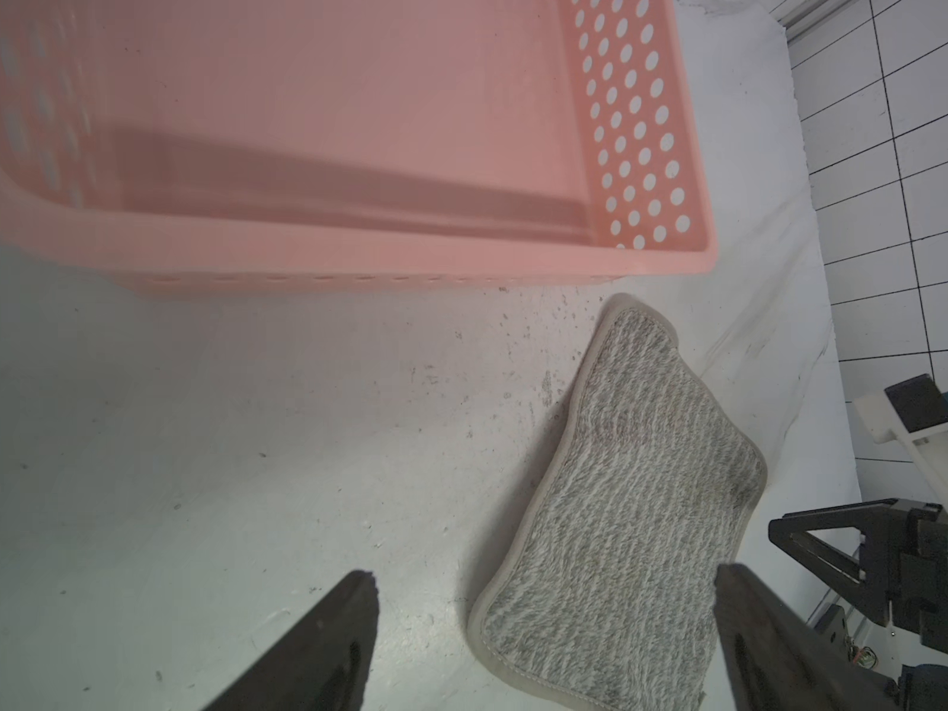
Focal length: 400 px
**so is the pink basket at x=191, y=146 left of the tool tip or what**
yep

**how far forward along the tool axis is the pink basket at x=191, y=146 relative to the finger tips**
approximately 102 mm

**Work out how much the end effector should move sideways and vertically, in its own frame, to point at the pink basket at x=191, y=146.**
125 mm to the left and 86 mm up

